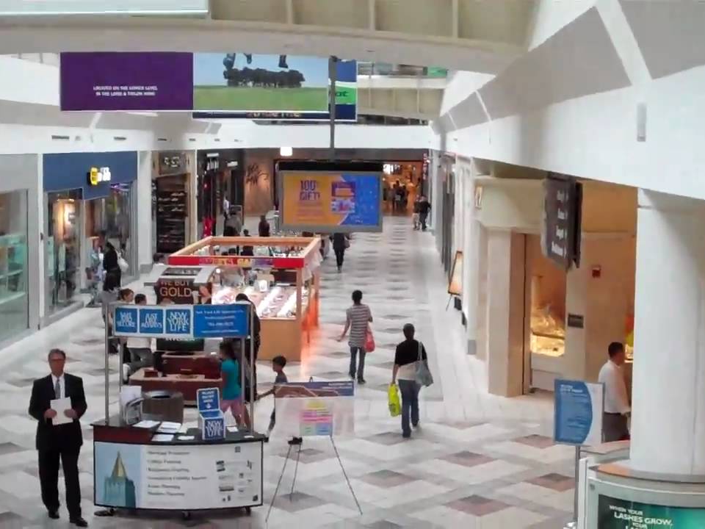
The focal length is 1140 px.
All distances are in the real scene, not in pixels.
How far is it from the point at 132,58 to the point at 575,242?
25.3ft

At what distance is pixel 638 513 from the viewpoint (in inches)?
256

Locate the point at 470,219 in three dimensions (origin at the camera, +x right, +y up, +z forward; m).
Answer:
(2.13, 0.82, 20.69)

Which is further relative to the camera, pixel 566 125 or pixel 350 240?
pixel 350 240

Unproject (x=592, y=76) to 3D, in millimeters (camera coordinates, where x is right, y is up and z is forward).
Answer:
(1612, 1267, 7734)

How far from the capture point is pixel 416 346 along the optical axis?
43.8ft

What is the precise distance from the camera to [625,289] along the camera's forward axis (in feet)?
47.7

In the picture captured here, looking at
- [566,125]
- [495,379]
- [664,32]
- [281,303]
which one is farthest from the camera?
[281,303]

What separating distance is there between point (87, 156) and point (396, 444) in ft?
44.3

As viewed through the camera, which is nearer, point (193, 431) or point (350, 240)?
point (193, 431)

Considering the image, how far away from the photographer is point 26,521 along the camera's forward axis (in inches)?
396

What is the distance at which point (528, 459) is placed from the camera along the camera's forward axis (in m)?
12.5

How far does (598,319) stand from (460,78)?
4.95 m

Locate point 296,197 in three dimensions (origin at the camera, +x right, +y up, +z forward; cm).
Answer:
(-77, 92, 1566)

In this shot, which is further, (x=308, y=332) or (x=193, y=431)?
(x=308, y=332)

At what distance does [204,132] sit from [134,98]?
68.9 ft

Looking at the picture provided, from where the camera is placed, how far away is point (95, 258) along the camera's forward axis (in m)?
25.8

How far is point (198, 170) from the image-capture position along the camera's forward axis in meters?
37.9

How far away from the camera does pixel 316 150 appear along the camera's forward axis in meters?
49.2

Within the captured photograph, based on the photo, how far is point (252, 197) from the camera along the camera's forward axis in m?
55.0

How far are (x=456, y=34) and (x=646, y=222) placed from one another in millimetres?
3063

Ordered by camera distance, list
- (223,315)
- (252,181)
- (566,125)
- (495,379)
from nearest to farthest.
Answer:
1. (566,125)
2. (223,315)
3. (495,379)
4. (252,181)

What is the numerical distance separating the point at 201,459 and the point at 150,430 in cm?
53
